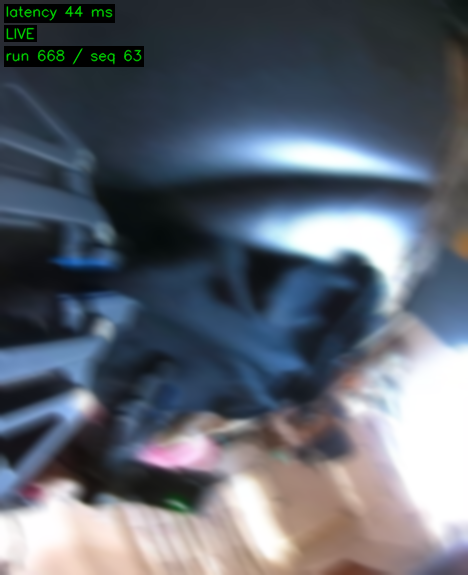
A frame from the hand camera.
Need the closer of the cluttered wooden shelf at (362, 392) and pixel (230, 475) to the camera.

cluttered wooden shelf at (362, 392)

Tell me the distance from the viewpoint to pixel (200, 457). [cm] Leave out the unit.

141

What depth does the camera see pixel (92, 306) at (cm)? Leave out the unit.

8

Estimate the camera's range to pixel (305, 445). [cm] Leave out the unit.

217

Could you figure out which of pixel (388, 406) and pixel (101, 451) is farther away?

pixel (388, 406)

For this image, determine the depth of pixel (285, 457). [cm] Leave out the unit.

234

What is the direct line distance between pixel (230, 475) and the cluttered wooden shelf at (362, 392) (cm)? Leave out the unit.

212

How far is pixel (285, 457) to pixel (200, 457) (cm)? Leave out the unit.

155

